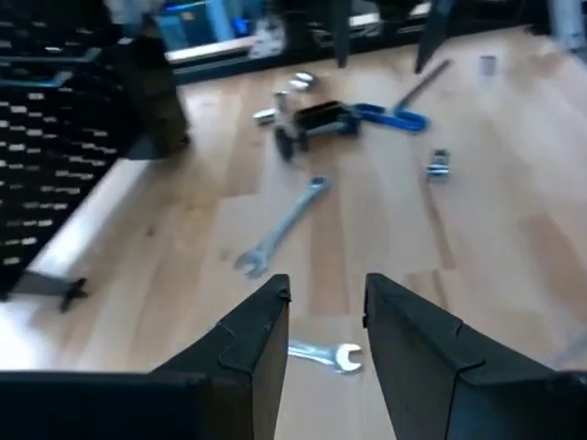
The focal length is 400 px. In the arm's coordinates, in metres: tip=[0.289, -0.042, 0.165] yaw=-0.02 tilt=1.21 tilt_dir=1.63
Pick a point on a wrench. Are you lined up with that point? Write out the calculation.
Wrench: at (323, 355)
Going straight down, the gripper lands: below the image
Gap right in the image: about -0.025 m
Gap up in the image: about 0.081 m
Image right, in the arm's axes = (cos(yaw), sin(yaw)) = (cos(-0.02), sin(-0.02)) = (1.000, -0.020)
Image up, in the arm's axes = (-sin(yaw), cos(yaw)) = (0.020, 1.000)
Move = gap right * image right + gap up * image up = -0.025 * (1.000, -0.020) + 0.081 * (0.020, 1.000) = (-0.023, 0.082) m
Goal = tip + move = (0.289, -0.042) + (-0.023, 0.082) = (0.266, 0.040) m
Distance to move = sqrt((-0.023)^2 + 0.082^2) = 0.085 m
Lined up (within 0.02 m)? 0.085 >= 0.02, so no
